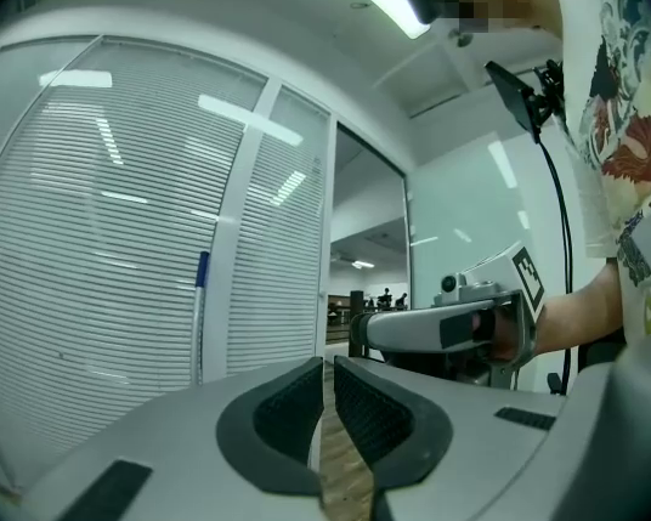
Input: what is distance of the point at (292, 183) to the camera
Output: 88.6 centimeters.
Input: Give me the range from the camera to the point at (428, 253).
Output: 142.3 centimeters.
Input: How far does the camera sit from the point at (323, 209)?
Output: 97.7 centimeters.
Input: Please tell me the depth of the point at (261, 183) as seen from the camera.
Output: 78.9 centimeters.
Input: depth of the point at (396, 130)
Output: 174.6 centimeters.
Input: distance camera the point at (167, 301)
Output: 50.8 centimeters.
